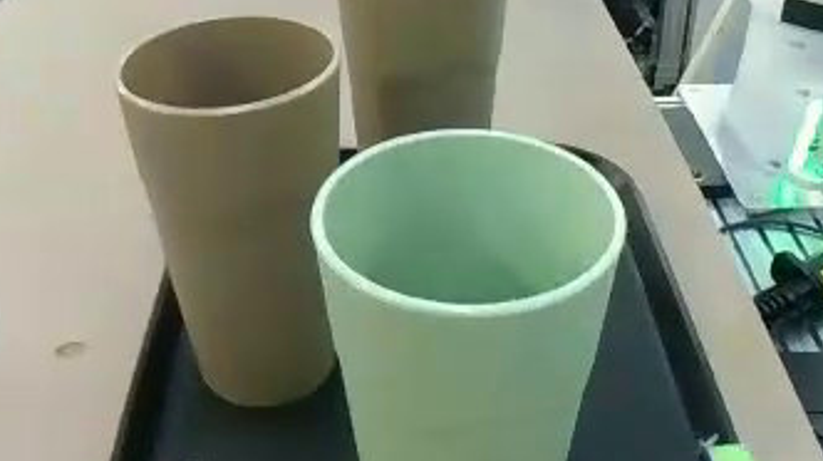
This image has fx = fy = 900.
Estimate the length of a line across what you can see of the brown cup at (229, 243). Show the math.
Real size ≈ 16.7 cm
Edges: (229, 18), (229, 400)
Size in pixels = 400 - 18 = 382 px
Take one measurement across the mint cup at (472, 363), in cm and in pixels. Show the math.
Real size ≈ 7.4 cm
Edges: (344, 388), (598, 339)
Size in pixels = √((598 - 344)² + (388 - 339)²) = 259 px
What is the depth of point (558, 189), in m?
0.28
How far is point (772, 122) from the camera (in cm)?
80.8
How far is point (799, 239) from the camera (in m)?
0.74
